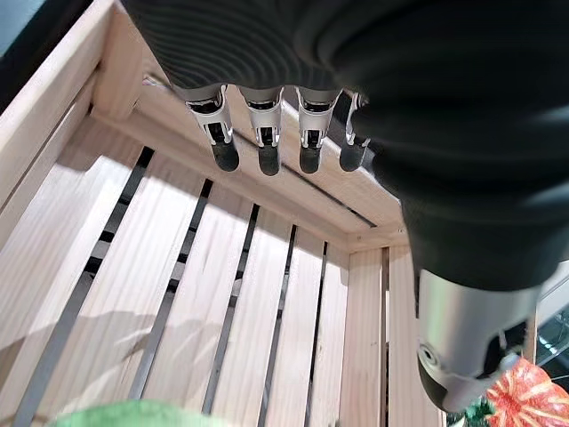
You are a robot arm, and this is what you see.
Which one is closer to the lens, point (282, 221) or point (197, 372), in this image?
point (197, 372)
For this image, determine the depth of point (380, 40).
50 mm
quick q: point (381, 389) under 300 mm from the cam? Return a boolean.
false
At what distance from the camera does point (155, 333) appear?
298 mm
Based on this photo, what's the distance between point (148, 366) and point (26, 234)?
168 mm
